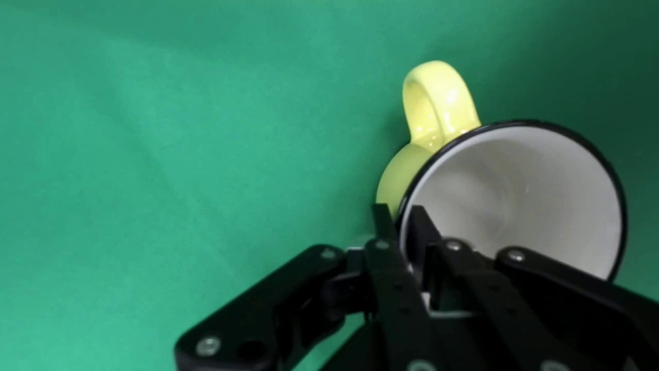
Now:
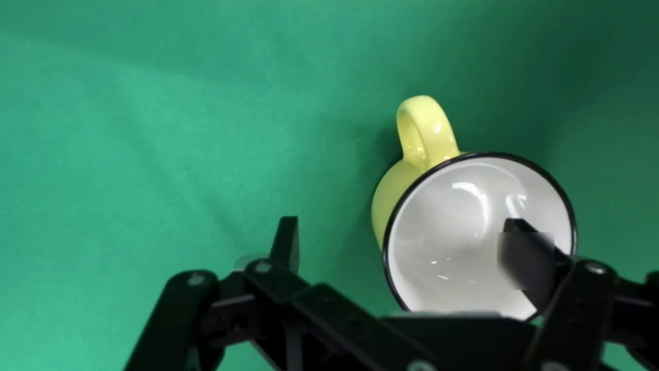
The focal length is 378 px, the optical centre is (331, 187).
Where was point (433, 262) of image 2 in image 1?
hidden
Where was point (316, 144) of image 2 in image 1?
[309, 125]
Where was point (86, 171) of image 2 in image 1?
[67, 149]
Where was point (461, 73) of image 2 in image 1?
[472, 47]
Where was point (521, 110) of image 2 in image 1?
[543, 89]
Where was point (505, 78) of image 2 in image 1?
[523, 52]
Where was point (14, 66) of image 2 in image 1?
[1, 38]
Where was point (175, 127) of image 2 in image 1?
[159, 103]
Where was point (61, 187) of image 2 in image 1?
[42, 165]
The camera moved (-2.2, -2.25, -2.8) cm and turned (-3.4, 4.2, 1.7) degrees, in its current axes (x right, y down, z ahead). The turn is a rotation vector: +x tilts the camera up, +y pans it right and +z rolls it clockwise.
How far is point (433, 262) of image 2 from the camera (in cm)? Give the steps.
Match in image 1: hidden, so can't triangulate
Depth by eye ≈ 25.2 cm
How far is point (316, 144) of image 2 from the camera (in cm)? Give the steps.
Match in image 1: (309, 125)
Lens distortion: small
With the camera's turn undone = (309, 125) rotated by (3.4, -4.2, -1.7) degrees = (278, 102)
Shift in y = 102 - 144 = -42 px
Pixels from centre = 102 - 187 = -85 px
Depth = (focal length · move down - pixels from centre · move ahead) / shift = (378 · (-2.25) - (-85) · (-2.8)) / (-42) = (-850.5 - 238) / (-42) = -1088.5 / (-42) = 25.9 cm
